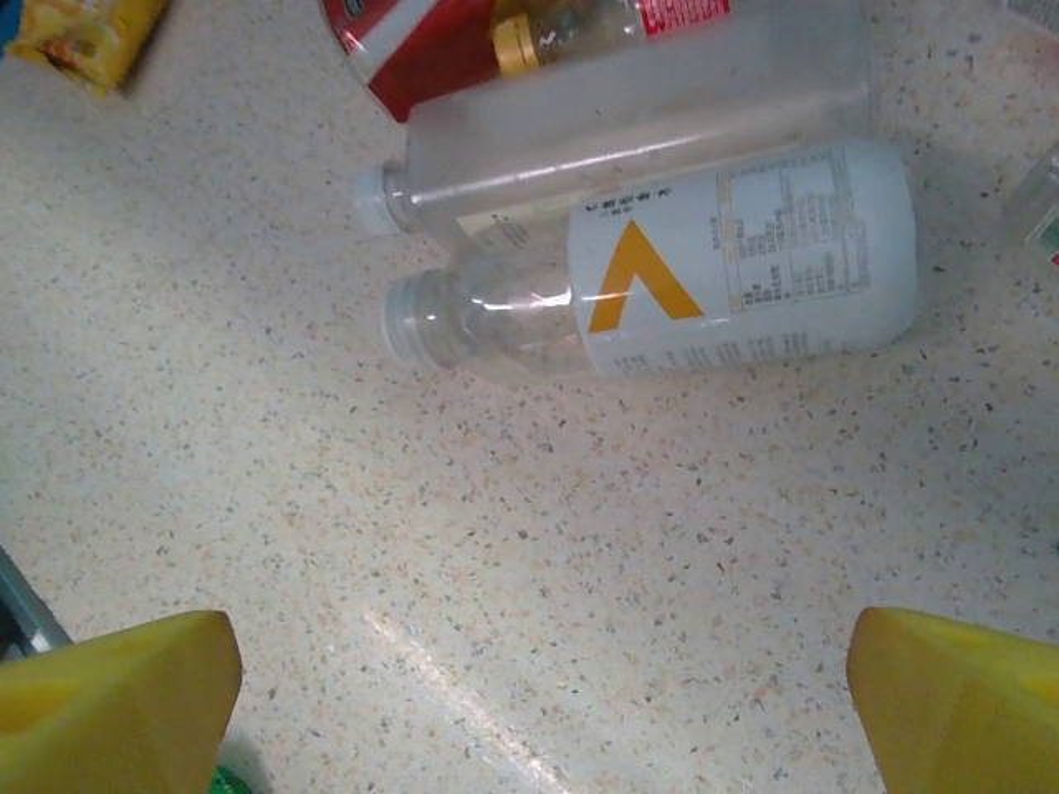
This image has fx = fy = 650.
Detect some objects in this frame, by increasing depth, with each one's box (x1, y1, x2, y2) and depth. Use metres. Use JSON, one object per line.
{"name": "translucent plastic bottle", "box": [382, 141, 918, 379], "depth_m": 0.184}
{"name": "translucent plastic bottle", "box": [354, 0, 872, 253], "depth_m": 0.244}

